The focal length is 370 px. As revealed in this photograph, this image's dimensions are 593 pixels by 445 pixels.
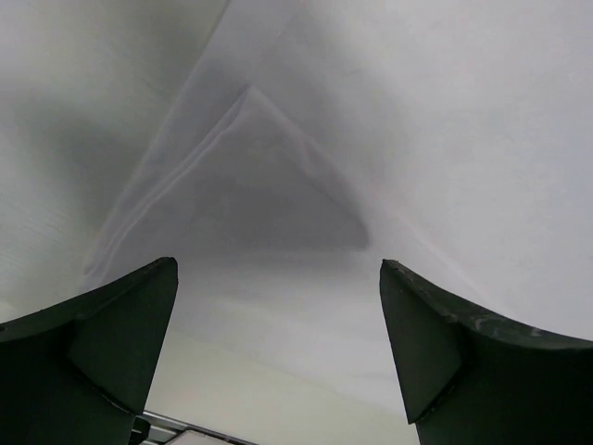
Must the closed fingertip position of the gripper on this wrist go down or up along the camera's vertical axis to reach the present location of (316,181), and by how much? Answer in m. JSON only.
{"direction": "up", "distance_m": 0.036}

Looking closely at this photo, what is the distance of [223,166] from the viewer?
0.489 ft

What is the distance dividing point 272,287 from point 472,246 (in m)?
0.104

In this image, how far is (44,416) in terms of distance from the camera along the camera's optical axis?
73 mm

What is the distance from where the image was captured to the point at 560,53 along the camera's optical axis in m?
0.126

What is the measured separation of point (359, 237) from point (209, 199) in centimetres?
7.2

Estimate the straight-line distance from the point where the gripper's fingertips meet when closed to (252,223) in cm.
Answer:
2.8

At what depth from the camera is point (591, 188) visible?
162 mm

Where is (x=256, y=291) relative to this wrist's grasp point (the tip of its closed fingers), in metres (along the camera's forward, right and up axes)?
(0.047, -0.013, -0.019)

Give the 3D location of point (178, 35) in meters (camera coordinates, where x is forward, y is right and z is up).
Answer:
(0.119, -0.037, 0.063)

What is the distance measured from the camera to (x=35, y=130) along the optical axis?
0.137m

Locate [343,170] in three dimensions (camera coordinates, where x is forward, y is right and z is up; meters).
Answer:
(0.152, 0.022, 0.023)

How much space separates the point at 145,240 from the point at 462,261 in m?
0.159

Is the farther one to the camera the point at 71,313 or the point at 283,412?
the point at 283,412

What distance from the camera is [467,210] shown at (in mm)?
167

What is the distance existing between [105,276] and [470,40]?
0.191 m

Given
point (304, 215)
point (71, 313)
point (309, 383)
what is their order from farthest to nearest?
point (309, 383)
point (304, 215)
point (71, 313)

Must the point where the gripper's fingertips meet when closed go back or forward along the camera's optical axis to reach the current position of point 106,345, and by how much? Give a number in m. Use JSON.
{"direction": "back", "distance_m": 0.055}

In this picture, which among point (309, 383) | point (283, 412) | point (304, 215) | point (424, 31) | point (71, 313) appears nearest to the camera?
point (71, 313)

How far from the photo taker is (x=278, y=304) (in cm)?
20.4

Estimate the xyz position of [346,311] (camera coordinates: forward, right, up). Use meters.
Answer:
(0.209, 0.033, -0.049)

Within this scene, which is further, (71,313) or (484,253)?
(484,253)

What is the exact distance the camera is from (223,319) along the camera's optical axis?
0.690ft

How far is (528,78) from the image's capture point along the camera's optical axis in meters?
0.131

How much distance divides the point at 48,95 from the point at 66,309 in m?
0.083

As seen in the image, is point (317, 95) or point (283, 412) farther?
point (283, 412)

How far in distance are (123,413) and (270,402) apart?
19.1 centimetres
